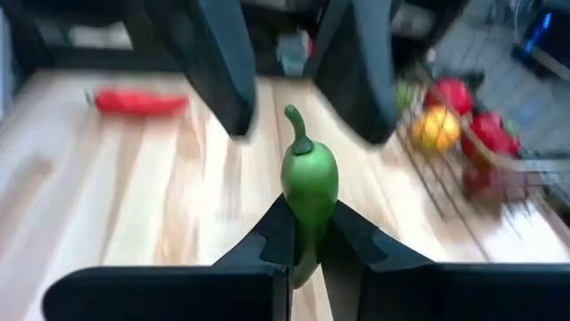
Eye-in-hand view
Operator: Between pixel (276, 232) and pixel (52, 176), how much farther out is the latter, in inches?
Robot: roughly 10.1 inches
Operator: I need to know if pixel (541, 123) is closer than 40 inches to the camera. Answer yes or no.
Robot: no
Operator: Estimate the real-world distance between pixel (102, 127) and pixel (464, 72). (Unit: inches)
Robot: roughly 24.7 inches
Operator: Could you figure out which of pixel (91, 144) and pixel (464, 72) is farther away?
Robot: pixel (464, 72)
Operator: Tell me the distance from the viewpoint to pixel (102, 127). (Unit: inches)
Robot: roughly 15.4 inches
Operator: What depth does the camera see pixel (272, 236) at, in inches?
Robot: roughly 2.8 inches
